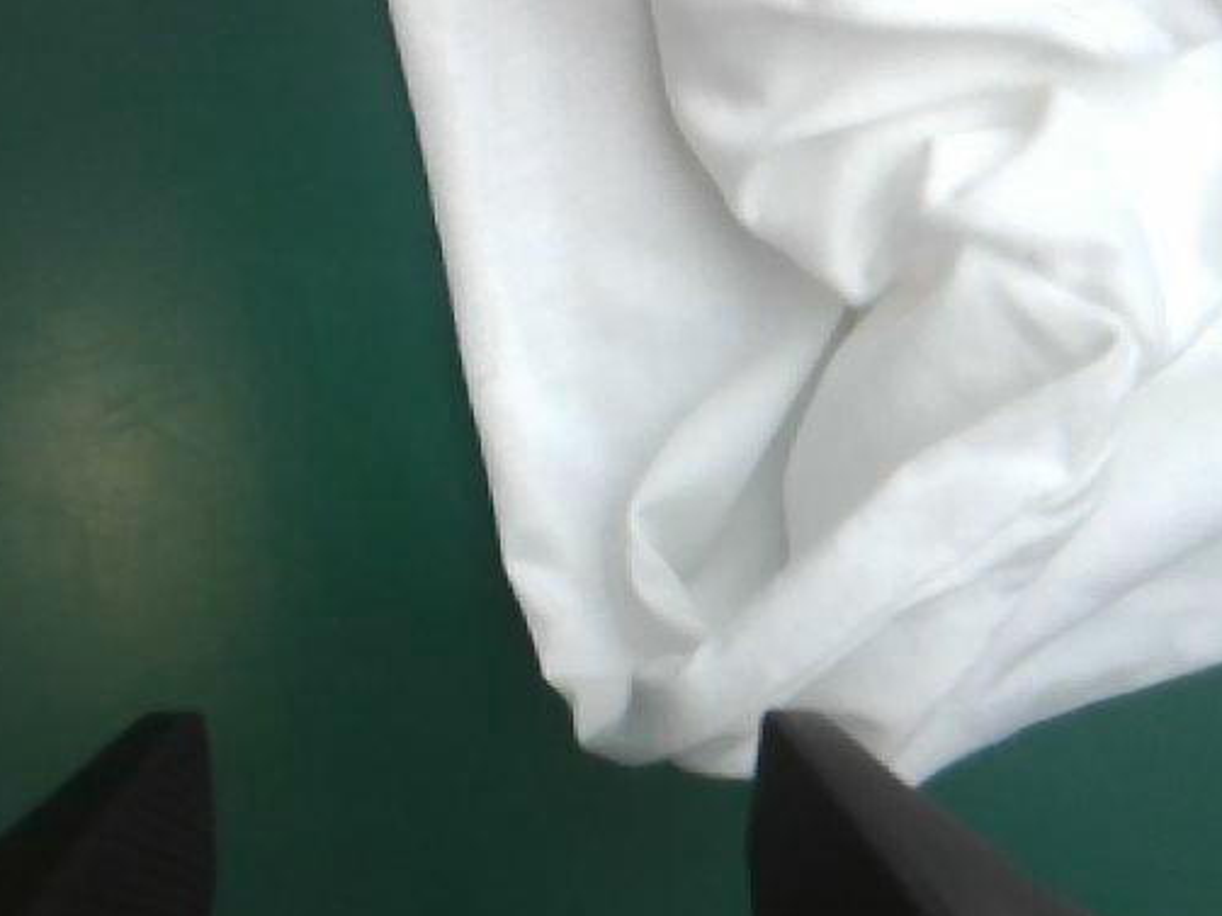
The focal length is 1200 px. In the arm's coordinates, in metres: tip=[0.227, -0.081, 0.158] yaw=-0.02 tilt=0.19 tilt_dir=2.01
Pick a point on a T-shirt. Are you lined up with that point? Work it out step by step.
T-shirt: pixel (805, 321)
Spot straight below the gripper: (525, 583)
Gap right in the image ≈ 0.043 m
Gap up in the image ≈ 0.041 m
Image right, in the arm's axes = (cos(yaw), sin(yaw)) = (cos(-0.02), sin(-0.02)) = (1.000, -0.020)
Image up, in the arm's axes = (-sin(yaw), cos(yaw)) = (0.020, 1.000)
Move = gap right × image right + gap up × image up = 0.043 × (1.000, -0.020) + 0.041 × (0.020, 1.000) = (0.044, 0.040) m
Goal = tip + move = (0.227, -0.081) + (0.044, 0.040) = (0.271, -0.041) m
Length of the move = √(0.044² + 0.040²) = 0.059 m
Lined up (within 0.02 m)? 0.059 ≥ 0.02, so no
